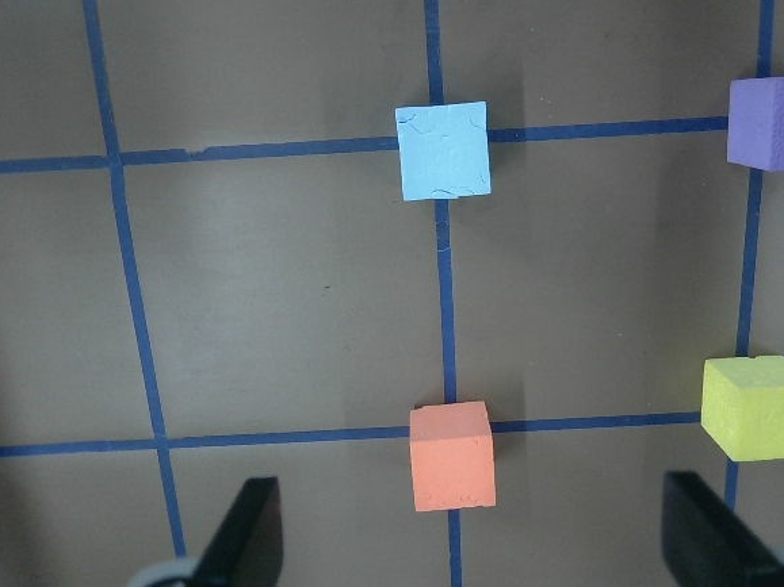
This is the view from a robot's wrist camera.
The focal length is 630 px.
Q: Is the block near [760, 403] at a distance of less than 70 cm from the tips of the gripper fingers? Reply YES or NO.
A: YES.
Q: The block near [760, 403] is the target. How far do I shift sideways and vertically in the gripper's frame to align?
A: 23.0 cm right; 7.6 cm down.
